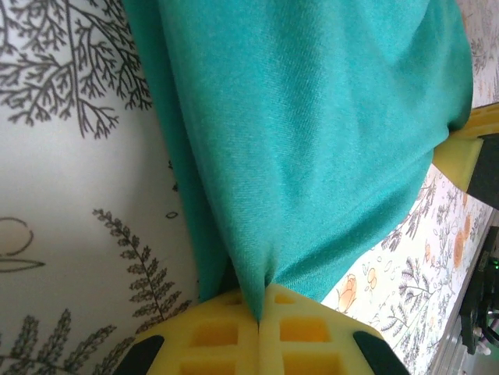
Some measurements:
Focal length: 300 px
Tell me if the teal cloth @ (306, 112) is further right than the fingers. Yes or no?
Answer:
Yes.
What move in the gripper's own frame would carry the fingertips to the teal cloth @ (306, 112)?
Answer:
Right: 0.6 inches; up: 2.1 inches; forward: 0.9 inches.
